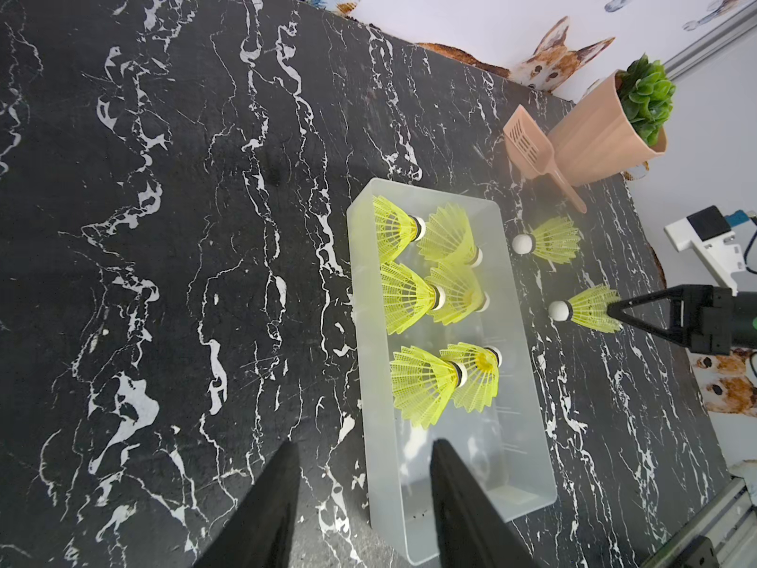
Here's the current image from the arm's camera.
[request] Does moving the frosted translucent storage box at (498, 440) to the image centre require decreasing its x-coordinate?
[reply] Yes
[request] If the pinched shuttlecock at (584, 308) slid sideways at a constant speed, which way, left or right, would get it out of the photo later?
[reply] Left
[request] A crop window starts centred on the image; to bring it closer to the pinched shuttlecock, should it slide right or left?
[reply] Right
